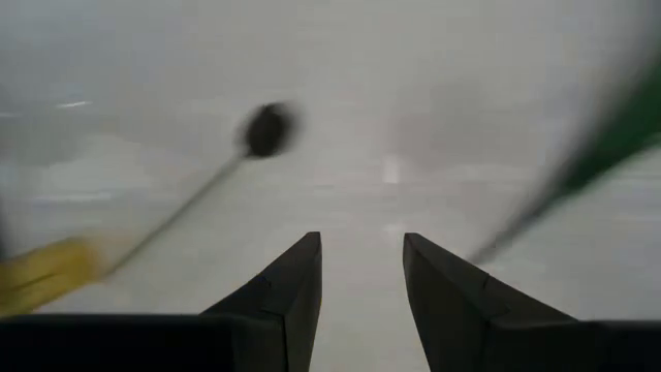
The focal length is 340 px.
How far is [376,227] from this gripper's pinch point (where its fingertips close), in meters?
0.17

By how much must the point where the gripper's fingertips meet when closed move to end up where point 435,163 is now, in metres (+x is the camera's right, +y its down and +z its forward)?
(0.066, -0.036, 0.142)

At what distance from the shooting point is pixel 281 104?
28.2 centimetres

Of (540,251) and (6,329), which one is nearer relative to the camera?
(6,329)

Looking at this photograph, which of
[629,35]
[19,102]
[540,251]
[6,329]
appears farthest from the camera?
[19,102]

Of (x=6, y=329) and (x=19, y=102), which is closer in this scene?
(x=6, y=329)

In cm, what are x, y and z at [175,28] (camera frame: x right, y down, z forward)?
(-14.3, -14.4, 29.9)

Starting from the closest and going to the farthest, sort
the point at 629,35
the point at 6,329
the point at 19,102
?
the point at 6,329, the point at 629,35, the point at 19,102

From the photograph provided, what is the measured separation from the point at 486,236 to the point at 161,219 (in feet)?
1.07

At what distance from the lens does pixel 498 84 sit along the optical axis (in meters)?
0.22

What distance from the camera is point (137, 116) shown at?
1.116 ft

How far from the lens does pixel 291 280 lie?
0.07 meters

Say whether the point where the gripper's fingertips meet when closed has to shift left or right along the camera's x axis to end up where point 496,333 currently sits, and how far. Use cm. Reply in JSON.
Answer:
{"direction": "right", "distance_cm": 1.7}

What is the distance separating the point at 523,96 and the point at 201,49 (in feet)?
0.86

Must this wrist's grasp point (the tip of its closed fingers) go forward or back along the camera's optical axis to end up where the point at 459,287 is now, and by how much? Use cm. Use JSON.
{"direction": "back", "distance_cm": 4.0}

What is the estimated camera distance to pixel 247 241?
0.33 m

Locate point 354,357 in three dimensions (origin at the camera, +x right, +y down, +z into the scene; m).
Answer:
(0.020, 0.164, 0.323)

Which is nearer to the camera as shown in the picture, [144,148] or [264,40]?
[264,40]

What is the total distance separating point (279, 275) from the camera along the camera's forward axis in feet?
0.24

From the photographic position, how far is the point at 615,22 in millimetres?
196

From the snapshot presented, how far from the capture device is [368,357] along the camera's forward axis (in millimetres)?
317

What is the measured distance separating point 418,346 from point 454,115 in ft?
0.66

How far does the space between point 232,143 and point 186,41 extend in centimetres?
9.9

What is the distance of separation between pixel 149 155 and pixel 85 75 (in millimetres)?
111

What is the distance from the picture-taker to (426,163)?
25.4cm

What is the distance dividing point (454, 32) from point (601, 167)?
0.13 m

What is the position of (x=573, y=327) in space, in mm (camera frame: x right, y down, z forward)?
(30, 17, 41)
